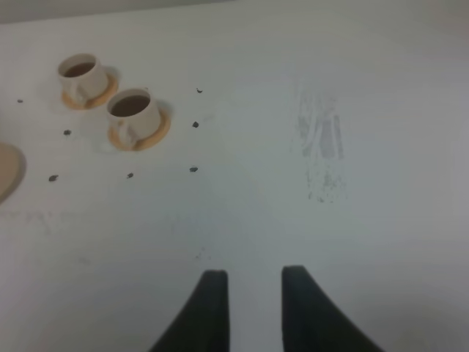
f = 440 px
Sideways adjustment for the handle @ column 127, row 138? Give it in cm.
left 12.2
would 50 cm of forward travel leave the gripper short of the handle @ column 127, row 138
No
